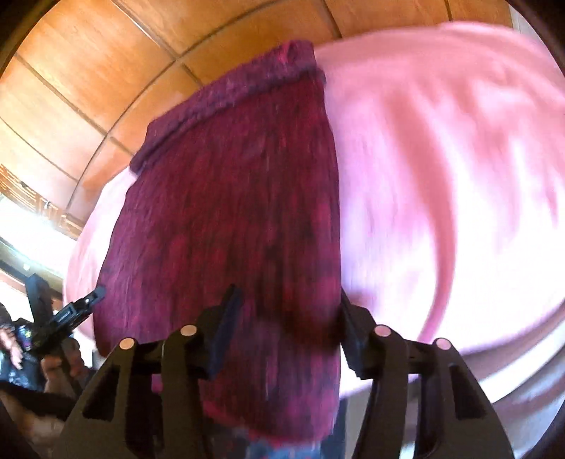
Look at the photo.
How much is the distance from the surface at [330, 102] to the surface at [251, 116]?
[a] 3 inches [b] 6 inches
[a]
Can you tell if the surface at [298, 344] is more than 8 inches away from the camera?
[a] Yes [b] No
[b]
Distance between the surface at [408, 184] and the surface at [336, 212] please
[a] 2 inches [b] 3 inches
[a]
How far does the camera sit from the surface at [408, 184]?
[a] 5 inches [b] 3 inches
[a]
